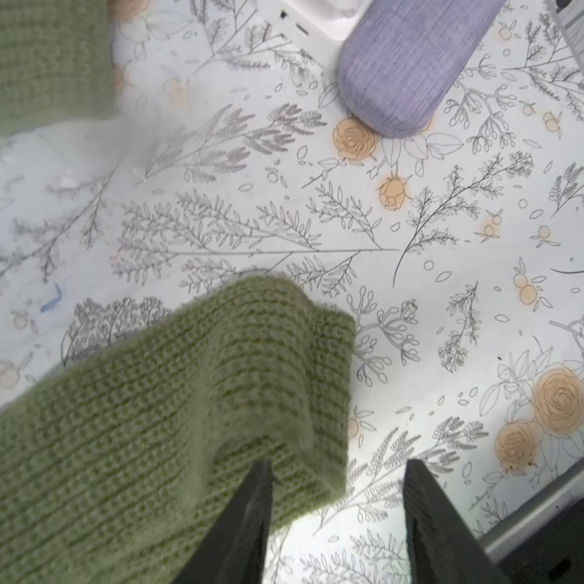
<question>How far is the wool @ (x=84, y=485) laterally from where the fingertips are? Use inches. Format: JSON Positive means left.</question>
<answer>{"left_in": 4.7}</answer>
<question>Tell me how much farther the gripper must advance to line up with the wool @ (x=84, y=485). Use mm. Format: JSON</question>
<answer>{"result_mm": 35}</answer>
